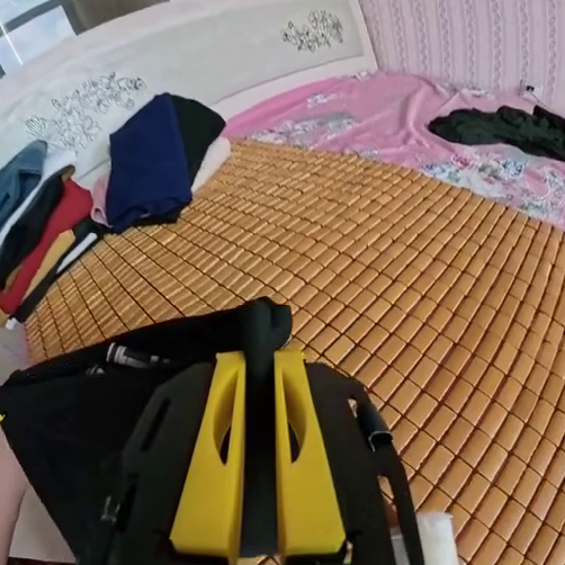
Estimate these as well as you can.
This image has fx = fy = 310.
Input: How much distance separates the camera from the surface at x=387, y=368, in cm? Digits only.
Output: 39.2
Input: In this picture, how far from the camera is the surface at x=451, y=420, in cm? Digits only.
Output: 32.5
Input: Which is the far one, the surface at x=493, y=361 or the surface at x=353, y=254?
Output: surface at x=353, y=254
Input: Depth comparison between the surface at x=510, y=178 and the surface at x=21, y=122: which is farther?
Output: surface at x=21, y=122
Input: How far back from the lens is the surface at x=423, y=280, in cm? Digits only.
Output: 48.3
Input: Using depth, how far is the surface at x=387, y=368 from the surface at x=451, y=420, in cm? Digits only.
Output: 10.7
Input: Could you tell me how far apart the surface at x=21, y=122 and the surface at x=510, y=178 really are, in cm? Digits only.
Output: 147.4
